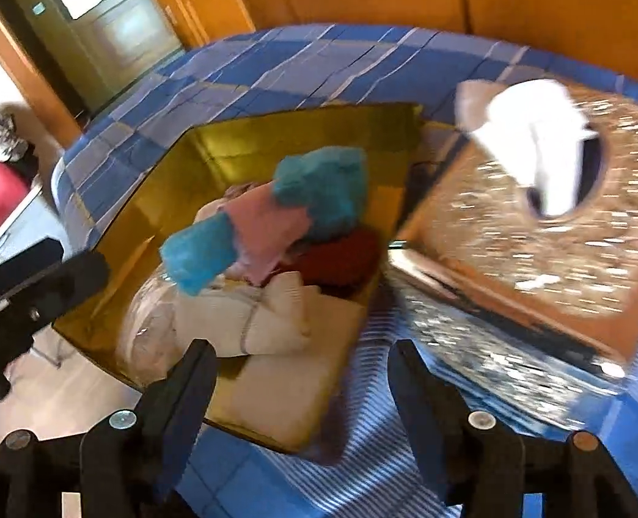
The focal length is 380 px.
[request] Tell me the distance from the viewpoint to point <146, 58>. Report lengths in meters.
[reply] 3.019 m
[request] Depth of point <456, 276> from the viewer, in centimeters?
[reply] 13.6 cm
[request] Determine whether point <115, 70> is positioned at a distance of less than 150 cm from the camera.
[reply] No
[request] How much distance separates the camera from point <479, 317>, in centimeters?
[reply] 13.2 cm
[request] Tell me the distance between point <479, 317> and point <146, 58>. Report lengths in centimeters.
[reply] 391.1 cm
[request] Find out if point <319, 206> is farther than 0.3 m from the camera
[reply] No
